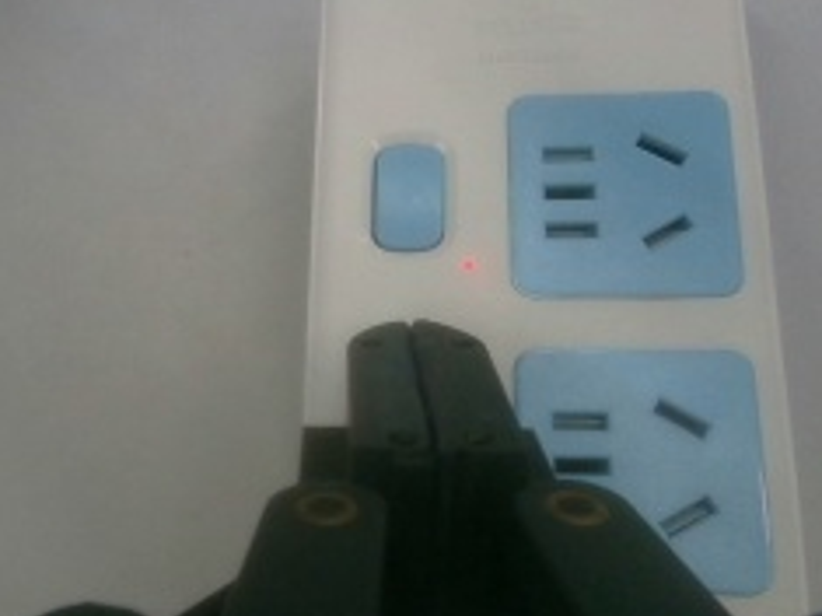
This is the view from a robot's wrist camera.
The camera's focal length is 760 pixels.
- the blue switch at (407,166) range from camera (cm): 12.1
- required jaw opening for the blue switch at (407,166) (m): 0.011
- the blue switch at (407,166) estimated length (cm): 1.7
